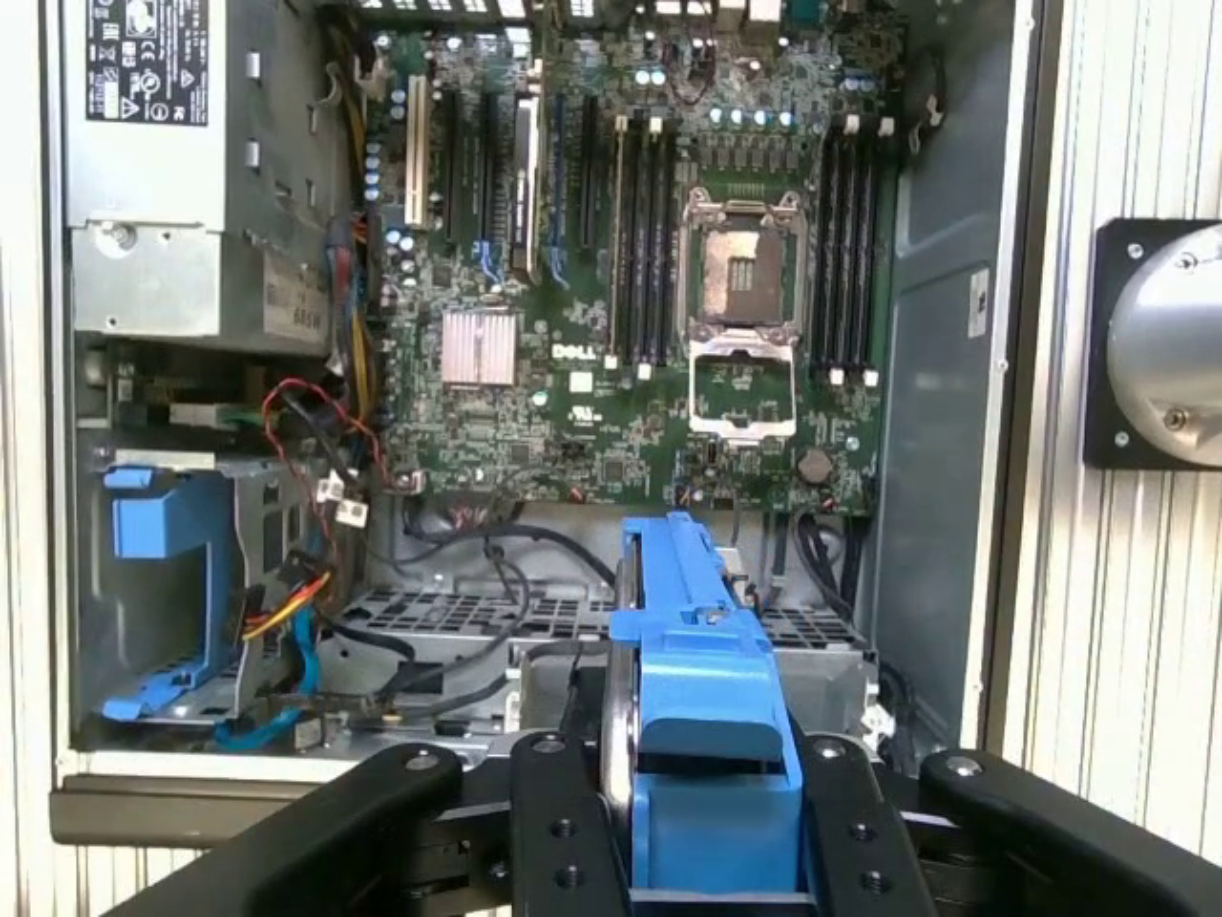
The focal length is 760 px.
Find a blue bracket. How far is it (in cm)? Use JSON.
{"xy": [718, 831], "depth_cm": 9.8}
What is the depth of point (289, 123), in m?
0.372
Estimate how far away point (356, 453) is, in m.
0.431
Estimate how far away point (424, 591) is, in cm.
48.3
